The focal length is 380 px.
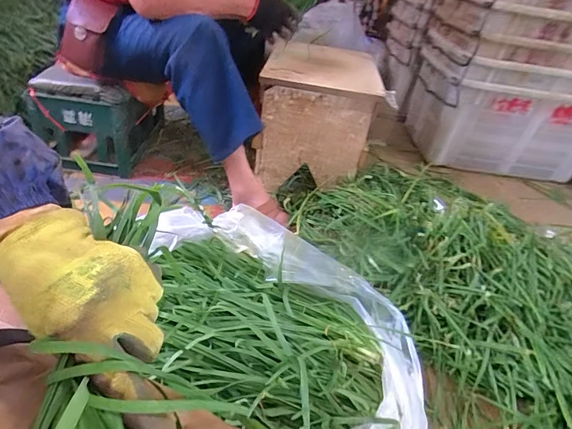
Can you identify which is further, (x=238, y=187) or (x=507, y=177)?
(x=507, y=177)

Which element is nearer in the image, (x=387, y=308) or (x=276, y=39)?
(x=387, y=308)

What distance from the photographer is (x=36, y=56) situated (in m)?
1.143

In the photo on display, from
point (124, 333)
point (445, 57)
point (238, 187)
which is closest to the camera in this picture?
point (124, 333)

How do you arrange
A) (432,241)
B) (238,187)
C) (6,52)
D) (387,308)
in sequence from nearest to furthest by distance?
(387,308) < (432,241) < (238,187) < (6,52)

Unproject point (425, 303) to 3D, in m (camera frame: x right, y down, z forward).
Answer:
(0.278, 0.179, 0.786)

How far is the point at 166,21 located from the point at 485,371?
0.964m

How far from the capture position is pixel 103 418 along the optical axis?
20.1 cm

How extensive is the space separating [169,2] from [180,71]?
0.143 m

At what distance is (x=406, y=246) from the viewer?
0.817m

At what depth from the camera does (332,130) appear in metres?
1.032

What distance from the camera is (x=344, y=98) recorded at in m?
0.971

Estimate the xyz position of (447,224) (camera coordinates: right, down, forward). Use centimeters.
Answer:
(36.1, 2.2, 88.1)

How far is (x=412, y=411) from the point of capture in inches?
21.02

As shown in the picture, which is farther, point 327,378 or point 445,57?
point 445,57

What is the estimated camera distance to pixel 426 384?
754mm

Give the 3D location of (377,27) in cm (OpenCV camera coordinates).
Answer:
(42.3, -87.8, 181.5)

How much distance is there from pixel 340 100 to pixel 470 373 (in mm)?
670

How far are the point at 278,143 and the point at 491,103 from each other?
0.738 m

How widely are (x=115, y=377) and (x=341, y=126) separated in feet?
2.970

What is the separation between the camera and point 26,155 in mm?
275

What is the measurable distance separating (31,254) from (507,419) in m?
0.799

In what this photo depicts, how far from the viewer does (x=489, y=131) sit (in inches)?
53.19
